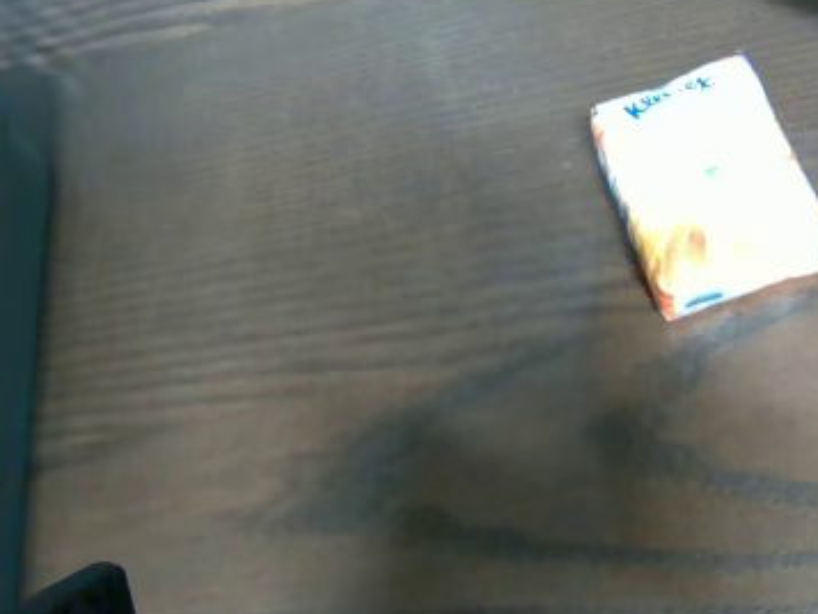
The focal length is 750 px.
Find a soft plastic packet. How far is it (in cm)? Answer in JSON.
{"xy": [734, 232], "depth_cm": 22.4}
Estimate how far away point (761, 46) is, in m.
0.273
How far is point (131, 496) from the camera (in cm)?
25.1
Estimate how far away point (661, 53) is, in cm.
27.9
